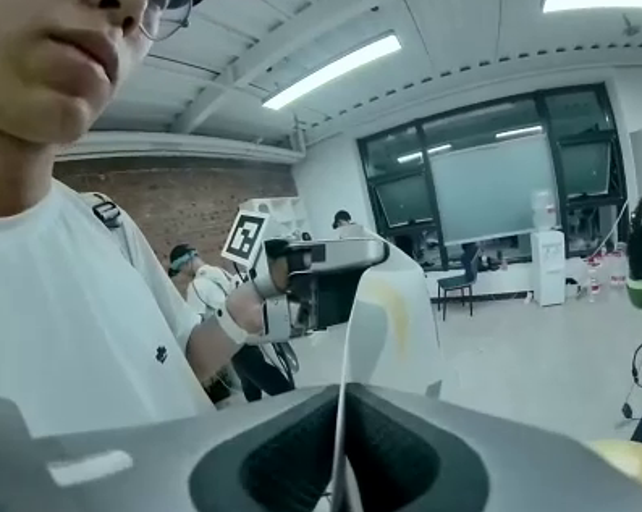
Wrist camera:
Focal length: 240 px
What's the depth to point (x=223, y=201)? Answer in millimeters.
Around 2935 millimeters
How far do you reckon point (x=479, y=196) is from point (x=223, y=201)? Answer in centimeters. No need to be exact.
Around 319 centimeters
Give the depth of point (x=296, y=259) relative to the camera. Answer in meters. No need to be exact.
Around 0.29 meters
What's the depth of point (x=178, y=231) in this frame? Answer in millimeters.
Around 2483 millimeters
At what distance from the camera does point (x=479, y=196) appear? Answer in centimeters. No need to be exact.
Around 268 centimeters
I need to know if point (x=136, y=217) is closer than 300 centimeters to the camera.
Yes
